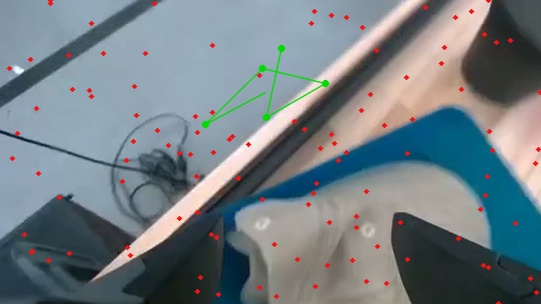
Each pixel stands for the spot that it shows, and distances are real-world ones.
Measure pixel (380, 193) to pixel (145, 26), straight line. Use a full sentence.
The distance of pixel (380, 193) from pixel (145, 26) is about 1.45 metres.
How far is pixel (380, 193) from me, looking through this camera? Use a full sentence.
In camera coordinates, pixel (380, 193) has a depth of 0.26 metres.
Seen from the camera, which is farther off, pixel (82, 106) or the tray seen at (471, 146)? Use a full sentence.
From the camera's viewpoint, the farther of pixel (82, 106) and the tray seen at (471, 146) is pixel (82, 106).
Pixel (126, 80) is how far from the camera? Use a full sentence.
Pixel (126, 80) is at a depth of 1.36 metres.
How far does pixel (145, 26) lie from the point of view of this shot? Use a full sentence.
Pixel (145, 26) sits 1.47 metres from the camera.
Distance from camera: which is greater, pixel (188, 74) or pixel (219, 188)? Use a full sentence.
As for pixel (188, 74) and pixel (219, 188), the farther away is pixel (188, 74).
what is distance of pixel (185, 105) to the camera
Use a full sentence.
By my estimate, pixel (185, 105) is 1.33 metres from the camera.
